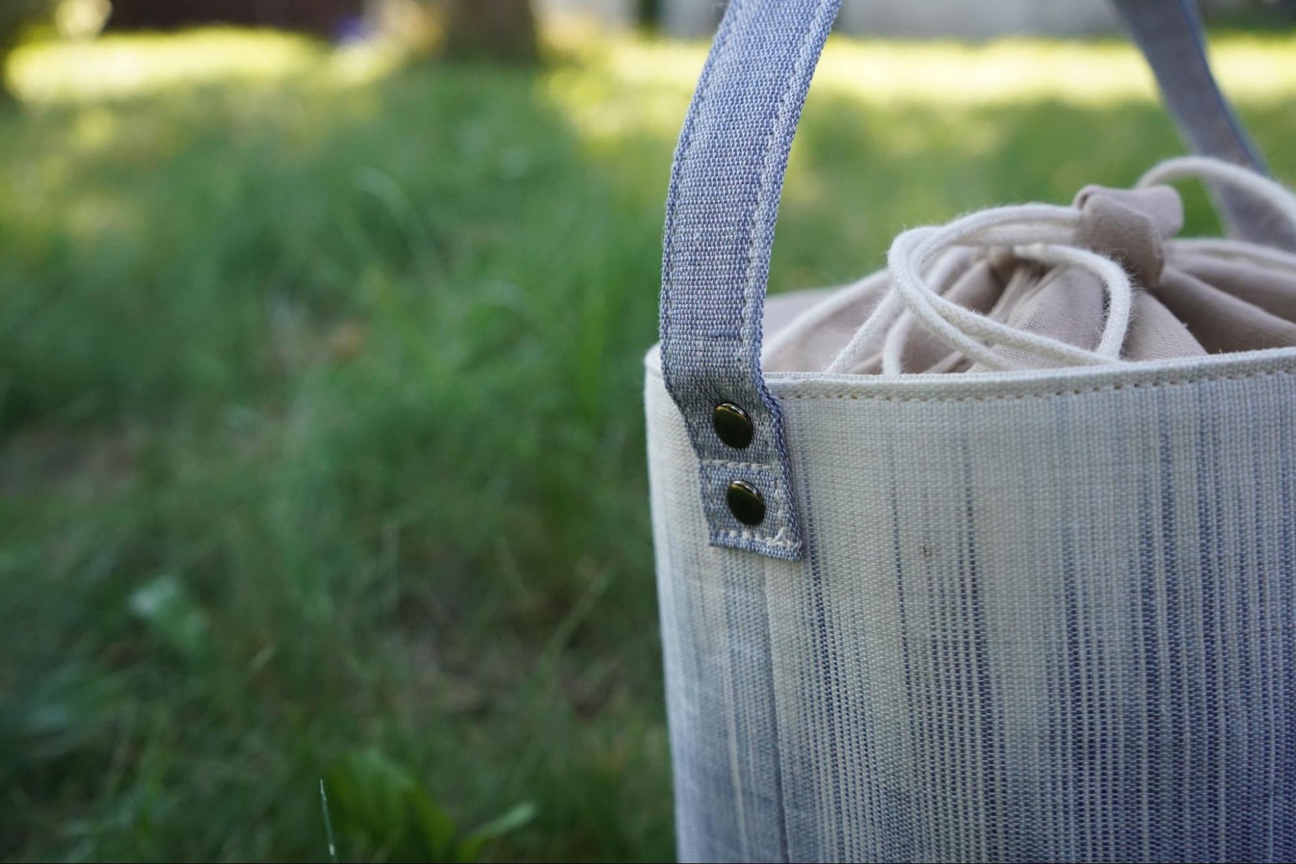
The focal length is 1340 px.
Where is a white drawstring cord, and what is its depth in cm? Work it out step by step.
Position in the image: (977, 327)
Edges: (835, 358), (1123, 269)
Size in the image = √((1123 − 835)² + (358 − 269)²) = 301 px
True size ≈ 8.5 cm
Depth = focal length × true size / size in the image = 1340 × 8.5 / 301 = 37.8 cm
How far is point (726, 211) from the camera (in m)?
0.347
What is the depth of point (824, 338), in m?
0.430
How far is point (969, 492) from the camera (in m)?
0.337
